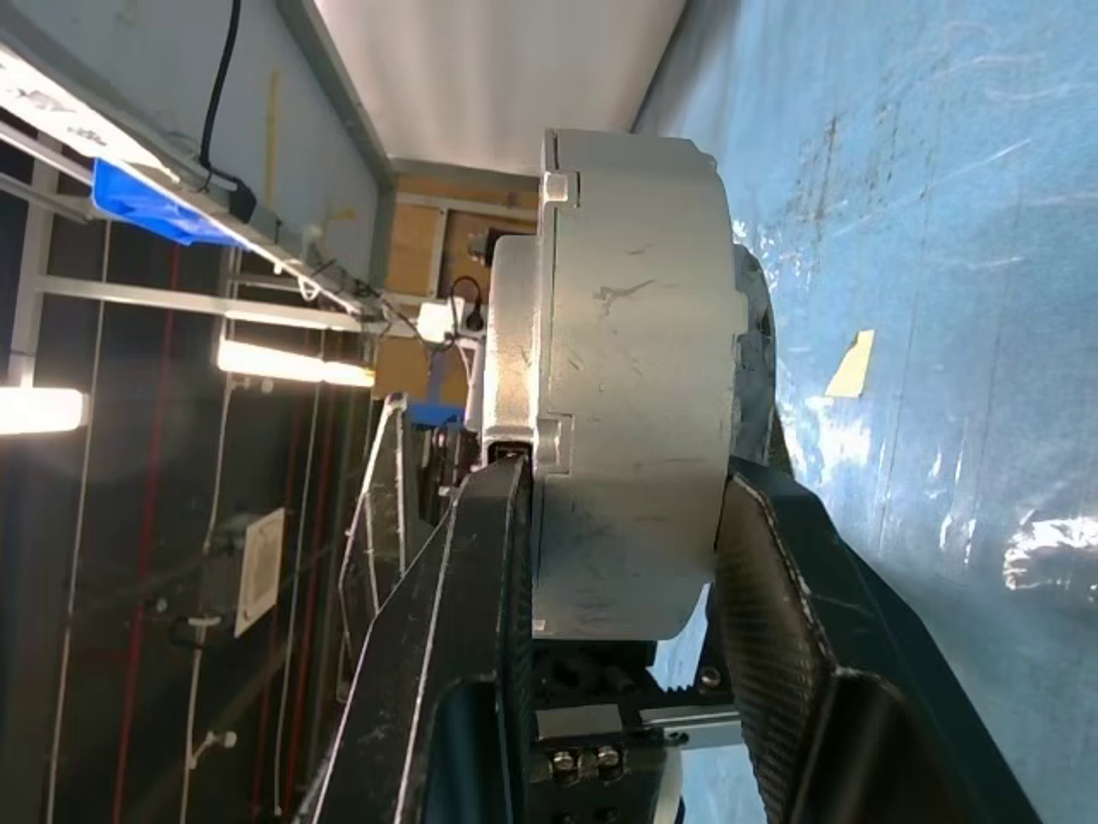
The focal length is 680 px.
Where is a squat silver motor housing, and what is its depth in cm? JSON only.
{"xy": [615, 308], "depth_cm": 8.9}
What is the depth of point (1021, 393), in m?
0.17
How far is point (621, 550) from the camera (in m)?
0.09
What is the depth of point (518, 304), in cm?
10.4
